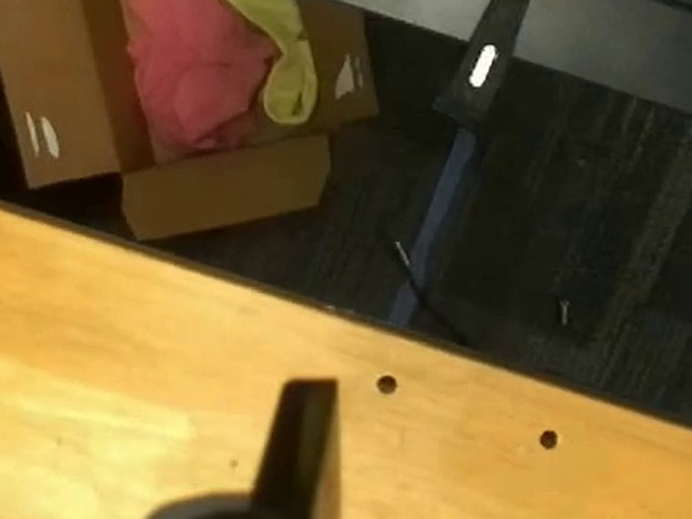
**Question:** Would you say the surface at (555, 159) sits under 0.96 meters away from the camera? Answer yes or no.
**Answer:** No.

**Question:** What's the distance from my viewpoint to the cardboard box located at (48, 47)? (Unit: m)
**Answer:** 1.25 meters.

**Question:** How far away from the viewer does the surface at (313, 468) sit? (Unit: m)
**Answer:** 0.13 meters.

**Question:** In terms of distance to the camera, which is greater: the surface at (614, 45) or the surface at (197, 36)?
**Answer:** The surface at (197, 36).

**Question:** the depth at the surface at (641, 382)? (Unit: m)
**Answer:** 1.45 meters.

**Question:** Estimate how far the cardboard box located at (48, 47) lies from the surface at (614, 45) in the physical scene. (Unit: m)
**Answer:** 0.84 meters.

